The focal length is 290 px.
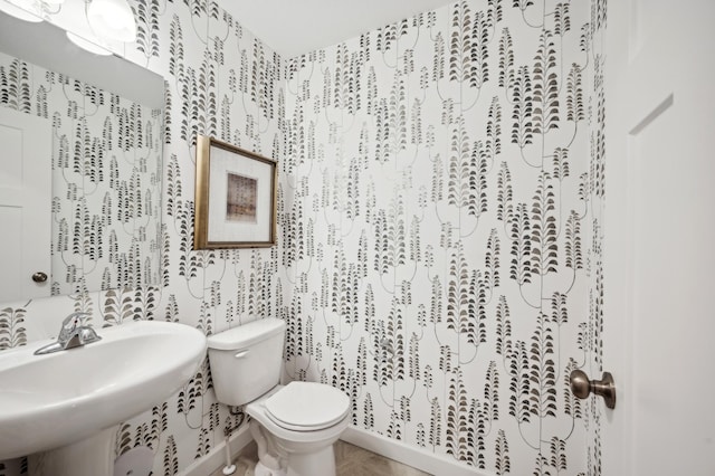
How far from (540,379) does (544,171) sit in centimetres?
95

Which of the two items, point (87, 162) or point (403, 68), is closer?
point (87, 162)

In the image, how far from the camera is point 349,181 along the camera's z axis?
1782 millimetres

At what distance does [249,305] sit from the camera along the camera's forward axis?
68.9 inches

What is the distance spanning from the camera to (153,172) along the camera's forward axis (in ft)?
4.19

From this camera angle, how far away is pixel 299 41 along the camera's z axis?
1824 millimetres

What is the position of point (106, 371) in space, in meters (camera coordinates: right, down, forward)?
(-0.85, 0.45, 0.99)

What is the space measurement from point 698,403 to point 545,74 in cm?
146

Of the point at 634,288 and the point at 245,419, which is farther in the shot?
the point at 245,419

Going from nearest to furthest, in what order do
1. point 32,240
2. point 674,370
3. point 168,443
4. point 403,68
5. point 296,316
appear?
1. point 674,370
2. point 32,240
3. point 168,443
4. point 403,68
5. point 296,316

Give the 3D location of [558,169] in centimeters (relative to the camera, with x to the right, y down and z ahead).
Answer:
(91, -31, 132)

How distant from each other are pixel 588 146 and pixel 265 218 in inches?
66.2

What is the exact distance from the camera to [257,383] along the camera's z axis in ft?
5.02

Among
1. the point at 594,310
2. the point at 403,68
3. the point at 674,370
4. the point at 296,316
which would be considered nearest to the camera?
the point at 674,370

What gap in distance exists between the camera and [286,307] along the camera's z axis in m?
1.99

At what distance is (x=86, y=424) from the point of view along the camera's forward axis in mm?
664

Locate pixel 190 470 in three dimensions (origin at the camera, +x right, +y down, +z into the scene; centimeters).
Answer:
(-81, 113, 142)

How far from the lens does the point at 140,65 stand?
4.02 ft

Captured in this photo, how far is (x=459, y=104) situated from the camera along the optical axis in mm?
1494

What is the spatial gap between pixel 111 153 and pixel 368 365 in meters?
1.61

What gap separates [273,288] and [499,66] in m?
1.77

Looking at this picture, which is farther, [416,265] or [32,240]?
[416,265]

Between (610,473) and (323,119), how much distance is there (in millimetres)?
1919
